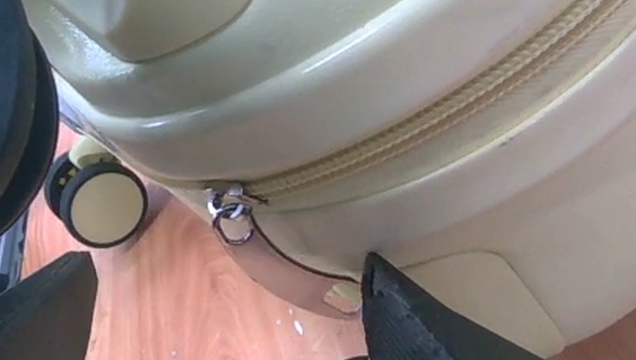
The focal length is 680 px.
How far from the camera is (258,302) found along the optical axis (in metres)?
0.332

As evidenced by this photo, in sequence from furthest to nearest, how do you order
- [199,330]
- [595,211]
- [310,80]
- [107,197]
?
[107,197] → [199,330] → [595,211] → [310,80]

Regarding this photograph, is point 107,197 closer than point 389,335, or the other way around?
point 389,335

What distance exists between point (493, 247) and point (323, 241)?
0.126 feet

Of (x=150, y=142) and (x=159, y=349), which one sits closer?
(x=150, y=142)

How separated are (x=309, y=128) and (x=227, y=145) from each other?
1.6 cm

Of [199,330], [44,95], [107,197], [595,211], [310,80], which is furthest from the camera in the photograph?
[107,197]

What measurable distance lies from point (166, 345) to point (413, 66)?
0.278 m

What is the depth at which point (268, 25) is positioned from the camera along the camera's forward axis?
110mm

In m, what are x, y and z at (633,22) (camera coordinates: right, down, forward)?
(0.055, -0.028, 0.124)

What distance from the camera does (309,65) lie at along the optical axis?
0.373 ft

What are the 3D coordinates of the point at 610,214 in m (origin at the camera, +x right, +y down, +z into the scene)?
(0.064, 0.008, 0.155)

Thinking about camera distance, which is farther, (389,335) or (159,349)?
(159,349)

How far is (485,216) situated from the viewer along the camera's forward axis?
14.5cm

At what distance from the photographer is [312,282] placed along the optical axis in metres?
0.157

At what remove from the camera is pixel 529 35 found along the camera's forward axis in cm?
11.9

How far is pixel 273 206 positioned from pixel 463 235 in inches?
1.63

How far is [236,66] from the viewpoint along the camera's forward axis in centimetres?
11.4

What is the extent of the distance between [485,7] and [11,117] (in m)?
0.075

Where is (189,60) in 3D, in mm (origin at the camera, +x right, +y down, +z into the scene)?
(-22, -20, 114)

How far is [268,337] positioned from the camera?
0.315m

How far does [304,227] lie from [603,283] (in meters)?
0.076

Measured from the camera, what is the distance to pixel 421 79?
0.117 metres
